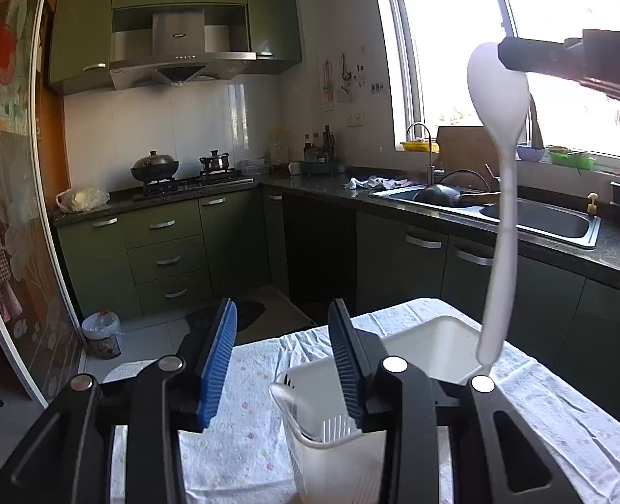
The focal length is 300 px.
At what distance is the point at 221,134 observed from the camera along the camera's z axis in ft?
6.903

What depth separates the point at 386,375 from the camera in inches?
2.97

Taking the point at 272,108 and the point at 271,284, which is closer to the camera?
the point at 271,284

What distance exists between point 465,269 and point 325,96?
1624 mm

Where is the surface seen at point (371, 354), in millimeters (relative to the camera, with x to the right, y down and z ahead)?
(19, 31, 87)

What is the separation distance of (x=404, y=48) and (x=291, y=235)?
49.61 inches

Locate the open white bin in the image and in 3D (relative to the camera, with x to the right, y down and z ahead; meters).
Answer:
(435, 344), at (0.097, 0.071, 0.208)

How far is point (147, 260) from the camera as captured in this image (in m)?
1.558

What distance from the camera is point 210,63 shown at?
5.106ft

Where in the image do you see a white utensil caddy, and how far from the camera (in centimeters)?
(333, 447), 12.0 centimeters

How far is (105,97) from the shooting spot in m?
1.549

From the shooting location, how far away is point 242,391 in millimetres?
349

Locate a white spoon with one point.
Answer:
(508, 195)

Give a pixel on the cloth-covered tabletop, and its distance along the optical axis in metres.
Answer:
(235,452), 0.258 metres

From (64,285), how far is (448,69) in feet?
7.678

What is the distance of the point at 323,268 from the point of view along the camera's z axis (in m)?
1.387

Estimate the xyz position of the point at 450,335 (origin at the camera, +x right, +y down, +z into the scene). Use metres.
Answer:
(0.108, 0.064, 0.207)

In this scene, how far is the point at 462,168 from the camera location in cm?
113.7

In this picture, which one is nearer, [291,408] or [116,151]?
[291,408]

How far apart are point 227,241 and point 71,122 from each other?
146.4cm

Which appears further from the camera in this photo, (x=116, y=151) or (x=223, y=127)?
(x=223, y=127)
